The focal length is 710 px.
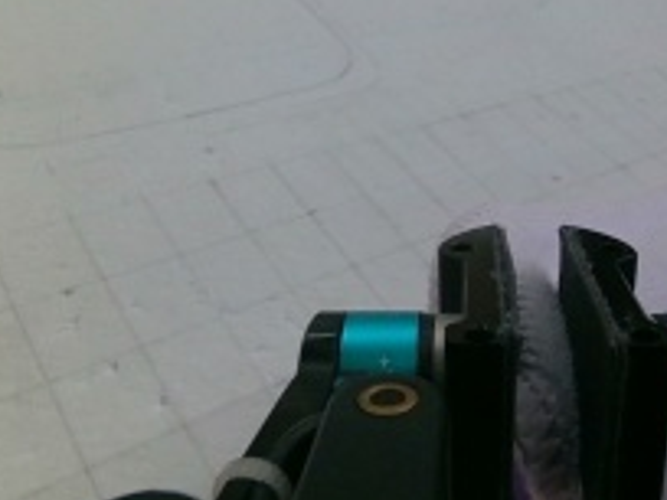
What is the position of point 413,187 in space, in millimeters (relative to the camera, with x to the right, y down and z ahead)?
(26, -20, 227)

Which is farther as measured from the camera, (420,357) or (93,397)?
(93,397)

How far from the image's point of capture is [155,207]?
20.8 cm

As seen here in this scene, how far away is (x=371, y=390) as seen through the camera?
72 mm

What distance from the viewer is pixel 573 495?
8.8 centimetres

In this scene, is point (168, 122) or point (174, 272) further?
point (168, 122)

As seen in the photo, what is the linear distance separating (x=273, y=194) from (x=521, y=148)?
9.4cm

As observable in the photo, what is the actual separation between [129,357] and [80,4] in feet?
0.536

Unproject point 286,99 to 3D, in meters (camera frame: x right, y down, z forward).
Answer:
(-0.015, -0.052, 0.253)

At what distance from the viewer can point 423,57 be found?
0.944ft

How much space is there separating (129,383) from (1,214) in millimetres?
65

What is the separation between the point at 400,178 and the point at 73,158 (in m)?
0.096

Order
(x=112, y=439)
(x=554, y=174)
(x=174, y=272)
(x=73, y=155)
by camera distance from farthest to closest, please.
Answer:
(x=554, y=174) → (x=73, y=155) → (x=174, y=272) → (x=112, y=439)

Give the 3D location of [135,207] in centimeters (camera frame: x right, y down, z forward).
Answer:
(-5.3, -1.2, 20.7)

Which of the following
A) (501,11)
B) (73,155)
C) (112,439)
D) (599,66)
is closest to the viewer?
(112,439)

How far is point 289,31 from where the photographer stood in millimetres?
288

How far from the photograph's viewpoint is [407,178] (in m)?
0.231

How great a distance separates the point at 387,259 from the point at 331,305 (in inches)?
0.97

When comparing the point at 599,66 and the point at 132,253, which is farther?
the point at 599,66

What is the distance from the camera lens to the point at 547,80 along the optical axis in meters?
0.290

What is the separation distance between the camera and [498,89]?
27.8 centimetres

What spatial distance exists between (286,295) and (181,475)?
54 mm

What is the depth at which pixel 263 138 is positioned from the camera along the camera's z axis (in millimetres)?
236
